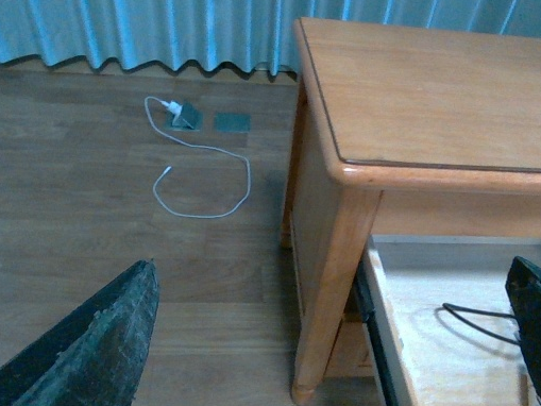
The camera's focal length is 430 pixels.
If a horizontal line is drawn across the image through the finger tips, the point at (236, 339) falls below it.
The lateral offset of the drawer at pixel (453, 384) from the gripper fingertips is 166 mm right.
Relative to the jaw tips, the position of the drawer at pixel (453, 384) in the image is lower.
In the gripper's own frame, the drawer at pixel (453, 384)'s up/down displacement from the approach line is 319 mm down.
